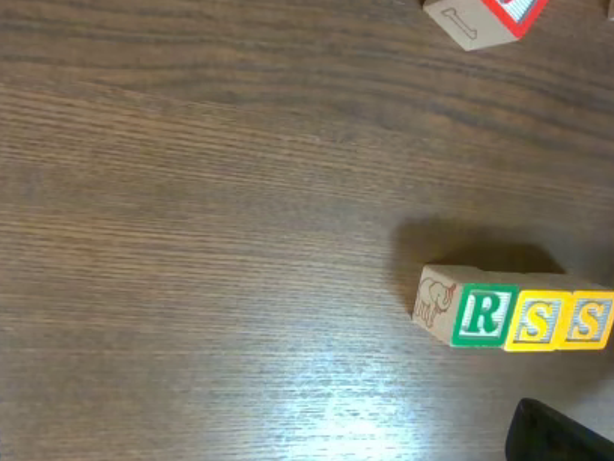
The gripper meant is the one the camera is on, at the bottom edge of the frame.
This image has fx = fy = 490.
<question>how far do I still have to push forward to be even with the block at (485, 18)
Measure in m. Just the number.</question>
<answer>0.14</answer>
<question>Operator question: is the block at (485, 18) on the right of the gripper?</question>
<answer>Yes</answer>
